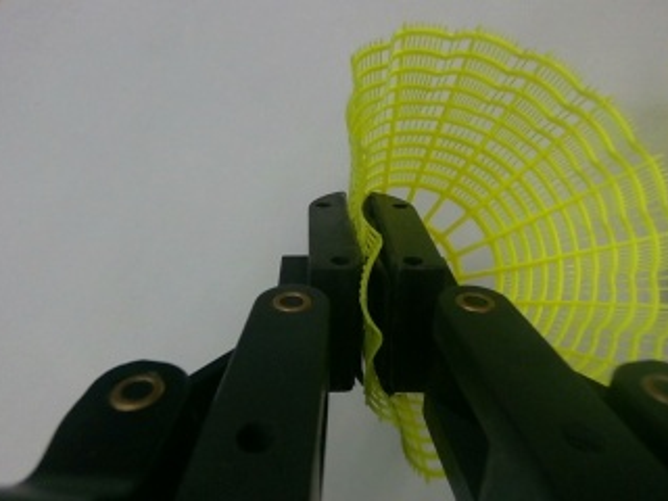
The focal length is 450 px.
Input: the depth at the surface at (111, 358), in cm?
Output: 16.9cm
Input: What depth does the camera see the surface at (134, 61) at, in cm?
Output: 22.3cm
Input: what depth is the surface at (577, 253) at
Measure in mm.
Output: 120mm
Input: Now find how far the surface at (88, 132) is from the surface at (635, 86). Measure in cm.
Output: 22.8cm
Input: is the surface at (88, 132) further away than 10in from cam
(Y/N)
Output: N
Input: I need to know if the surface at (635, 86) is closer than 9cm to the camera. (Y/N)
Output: N
